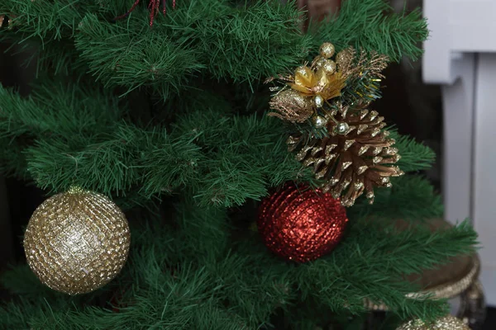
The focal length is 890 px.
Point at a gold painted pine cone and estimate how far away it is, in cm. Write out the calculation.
Pixel: (350, 154)
Edges: (288, 147), (398, 159)
Size in pixels = sqrt((398 - 288)**2 + (159 - 147)**2) = 111 px
Real size ~ 8.3 cm
Distance from the camera = focal length * real size / size in pixels = 890 * 8.3 / 111 = 66.5 cm
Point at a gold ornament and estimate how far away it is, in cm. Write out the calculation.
Pixel: (342, 122)
Edges: (322, 44), (370, 203)
Size in pixels = sqrt((370 - 322)**2 + (203 - 44)**2) = 166 px
Real size ~ 12.4 cm
Distance from the camera = focal length * real size / size in pixels = 890 * 12.4 / 166 = 66.5 cm
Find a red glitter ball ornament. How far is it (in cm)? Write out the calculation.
Pixel: (301, 223)
Edges: (257, 221), (345, 224)
Size in pixels = sqrt((345 - 257)**2 + (224 - 221)**2) = 88 px
Real size ~ 7.3 cm
Distance from the camera = focal length * real size / size in pixels = 890 * 7.3 / 88 = 73.8 cm
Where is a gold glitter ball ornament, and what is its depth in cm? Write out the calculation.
Pixel: (77, 242)
Edges: (32, 270), (122, 213)
Size in pixels = sqrt((122 - 32)**2 + (270 - 213)**2) = 107 px
Real size ~ 7.8 cm
Distance from the camera = focal length * real size / size in pixels = 890 * 7.8 / 107 = 64.9 cm
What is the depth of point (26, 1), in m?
0.644
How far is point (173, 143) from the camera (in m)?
0.677
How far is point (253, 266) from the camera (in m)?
0.772
